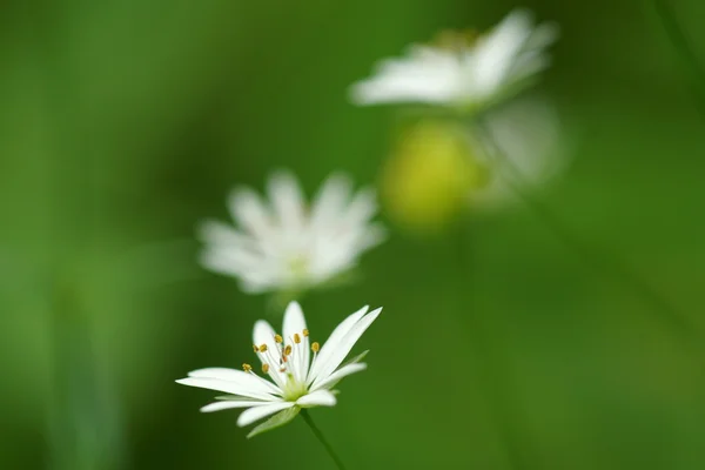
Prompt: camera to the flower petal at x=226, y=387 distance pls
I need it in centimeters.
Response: 9.2 cm

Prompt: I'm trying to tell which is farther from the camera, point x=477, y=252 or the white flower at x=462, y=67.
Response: point x=477, y=252

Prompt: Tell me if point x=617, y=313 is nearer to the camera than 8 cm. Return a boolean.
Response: false

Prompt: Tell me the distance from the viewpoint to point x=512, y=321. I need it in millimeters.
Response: 158 mm

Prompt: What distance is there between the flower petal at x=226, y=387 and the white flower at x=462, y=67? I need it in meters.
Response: 0.035 m

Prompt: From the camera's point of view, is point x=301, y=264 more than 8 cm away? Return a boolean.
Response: true

